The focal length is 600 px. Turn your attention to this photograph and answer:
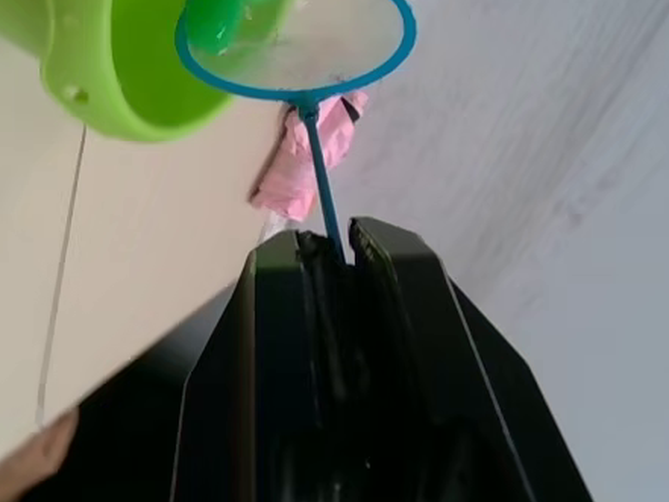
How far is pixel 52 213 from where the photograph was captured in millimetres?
290

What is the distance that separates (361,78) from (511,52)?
21.23 inches

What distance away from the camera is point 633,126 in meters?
0.652

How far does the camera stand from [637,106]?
0.642 metres

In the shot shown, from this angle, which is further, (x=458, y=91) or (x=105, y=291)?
(x=458, y=91)

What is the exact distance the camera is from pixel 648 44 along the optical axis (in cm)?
61.1

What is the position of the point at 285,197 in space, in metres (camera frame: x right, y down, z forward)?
(-0.049, -0.053, 0.593)

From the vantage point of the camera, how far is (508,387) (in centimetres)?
6.6

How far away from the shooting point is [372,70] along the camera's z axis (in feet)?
0.546

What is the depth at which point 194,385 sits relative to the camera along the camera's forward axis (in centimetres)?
6.6

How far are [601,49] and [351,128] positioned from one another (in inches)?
10.49

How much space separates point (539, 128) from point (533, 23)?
113mm

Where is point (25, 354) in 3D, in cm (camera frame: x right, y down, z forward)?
(-18.8, 6.3, 34.5)

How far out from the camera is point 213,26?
195 millimetres

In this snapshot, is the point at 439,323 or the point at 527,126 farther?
the point at 527,126

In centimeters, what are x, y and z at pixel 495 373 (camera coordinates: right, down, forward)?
(1.7, 1.3, 6.7)

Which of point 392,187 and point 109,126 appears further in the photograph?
point 392,187

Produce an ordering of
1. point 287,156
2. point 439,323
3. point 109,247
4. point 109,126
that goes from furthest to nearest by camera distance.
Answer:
1. point 287,156
2. point 109,247
3. point 109,126
4. point 439,323

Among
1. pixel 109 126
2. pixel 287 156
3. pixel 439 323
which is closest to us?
pixel 439 323

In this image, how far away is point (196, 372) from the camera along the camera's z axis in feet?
0.220

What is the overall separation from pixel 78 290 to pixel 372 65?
268mm

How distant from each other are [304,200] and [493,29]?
0.900ft
